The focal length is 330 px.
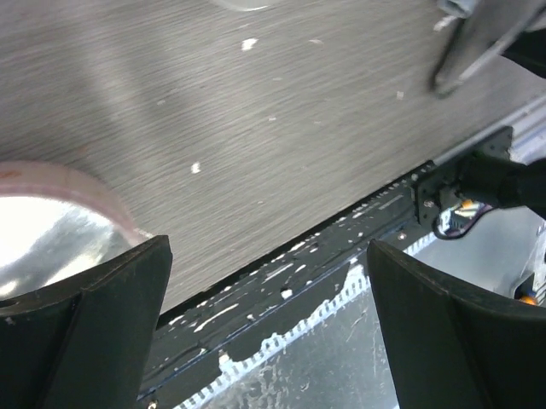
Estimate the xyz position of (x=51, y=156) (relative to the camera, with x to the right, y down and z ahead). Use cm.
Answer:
(-14.9, -3.3, 22.3)

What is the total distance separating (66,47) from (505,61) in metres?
0.497

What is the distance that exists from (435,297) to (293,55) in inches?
9.82

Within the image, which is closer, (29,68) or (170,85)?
(29,68)

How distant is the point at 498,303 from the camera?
0.077 m

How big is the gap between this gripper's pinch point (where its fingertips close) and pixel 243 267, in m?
0.193

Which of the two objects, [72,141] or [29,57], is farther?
[72,141]

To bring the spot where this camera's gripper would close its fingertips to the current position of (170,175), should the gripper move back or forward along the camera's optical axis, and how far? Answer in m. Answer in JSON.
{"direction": "forward", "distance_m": 0.118}

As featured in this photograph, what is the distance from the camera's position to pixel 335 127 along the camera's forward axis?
33.3 cm

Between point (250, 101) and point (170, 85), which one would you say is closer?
point (170, 85)

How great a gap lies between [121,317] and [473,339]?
0.309 feet

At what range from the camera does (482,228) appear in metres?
0.554

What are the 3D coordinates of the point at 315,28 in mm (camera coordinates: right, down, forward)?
(36, -152, 285)

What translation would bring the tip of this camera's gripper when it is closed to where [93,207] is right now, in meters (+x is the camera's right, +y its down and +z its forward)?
(-0.101, -0.016, 0.041)

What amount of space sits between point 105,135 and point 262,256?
0.187 metres

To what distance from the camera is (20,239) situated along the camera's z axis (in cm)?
22.9

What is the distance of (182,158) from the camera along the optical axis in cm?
26.7

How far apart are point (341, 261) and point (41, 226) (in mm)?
304

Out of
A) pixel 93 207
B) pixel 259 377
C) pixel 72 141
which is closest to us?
pixel 93 207

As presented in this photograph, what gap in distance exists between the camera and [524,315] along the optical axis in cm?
6.4

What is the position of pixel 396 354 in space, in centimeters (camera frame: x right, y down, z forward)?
(4.3, 5.1, 11.5)

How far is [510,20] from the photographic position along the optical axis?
0.375 metres

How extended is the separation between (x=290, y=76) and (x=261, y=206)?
0.395 ft

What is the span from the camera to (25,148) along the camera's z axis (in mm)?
214

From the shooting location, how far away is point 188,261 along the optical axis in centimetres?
30.2

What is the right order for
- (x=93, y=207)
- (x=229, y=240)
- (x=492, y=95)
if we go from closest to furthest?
(x=93, y=207)
(x=229, y=240)
(x=492, y=95)

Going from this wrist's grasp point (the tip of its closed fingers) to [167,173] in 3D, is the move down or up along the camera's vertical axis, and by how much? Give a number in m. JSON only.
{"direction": "up", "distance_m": 0.043}
